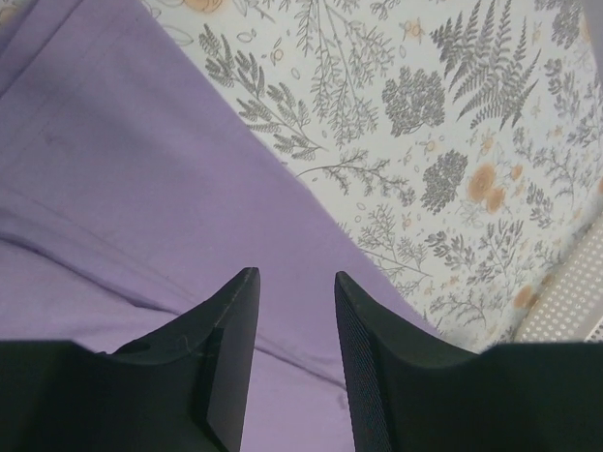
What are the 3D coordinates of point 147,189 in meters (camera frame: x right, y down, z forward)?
(-0.092, -0.022, 0.225)

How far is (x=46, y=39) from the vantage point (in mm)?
174

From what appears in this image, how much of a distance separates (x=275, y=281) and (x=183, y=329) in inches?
8.64

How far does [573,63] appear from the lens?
0.386 metres

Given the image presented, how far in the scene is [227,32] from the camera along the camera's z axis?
21.3 cm

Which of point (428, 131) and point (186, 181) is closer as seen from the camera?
point (186, 181)

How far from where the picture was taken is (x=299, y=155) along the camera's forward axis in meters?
0.268

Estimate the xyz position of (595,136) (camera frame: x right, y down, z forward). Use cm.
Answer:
(36.4, -11.0, 47.0)

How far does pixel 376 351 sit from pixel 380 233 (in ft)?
0.901

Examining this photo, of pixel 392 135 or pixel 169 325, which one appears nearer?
pixel 169 325

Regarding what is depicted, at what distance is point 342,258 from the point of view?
0.332m

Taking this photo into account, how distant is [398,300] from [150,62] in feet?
1.038

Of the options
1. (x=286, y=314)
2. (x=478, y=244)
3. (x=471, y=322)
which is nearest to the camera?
(x=286, y=314)

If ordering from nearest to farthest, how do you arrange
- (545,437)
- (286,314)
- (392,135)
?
(545,437)
(392,135)
(286,314)

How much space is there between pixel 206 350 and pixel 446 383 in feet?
0.153

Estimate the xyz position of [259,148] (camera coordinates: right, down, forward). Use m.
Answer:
(-0.027, -0.051, 0.251)

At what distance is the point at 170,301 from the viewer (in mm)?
263

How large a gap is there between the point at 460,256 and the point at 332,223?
19.5 centimetres

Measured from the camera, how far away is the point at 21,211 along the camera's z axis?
0.643 ft

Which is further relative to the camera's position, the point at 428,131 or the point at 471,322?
the point at 471,322

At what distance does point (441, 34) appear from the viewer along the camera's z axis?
28.8 centimetres

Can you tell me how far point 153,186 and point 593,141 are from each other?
1.719ft

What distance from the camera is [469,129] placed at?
0.348 metres
